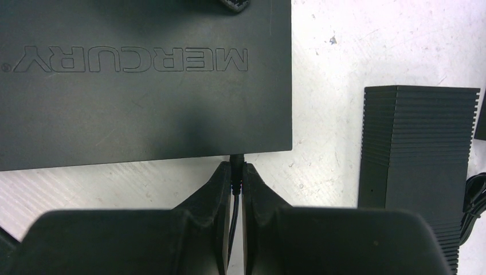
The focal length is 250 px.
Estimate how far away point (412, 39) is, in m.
0.175
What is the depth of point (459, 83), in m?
0.189
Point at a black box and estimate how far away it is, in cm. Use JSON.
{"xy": [419, 117], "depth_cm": 15.2}
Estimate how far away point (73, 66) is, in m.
0.117
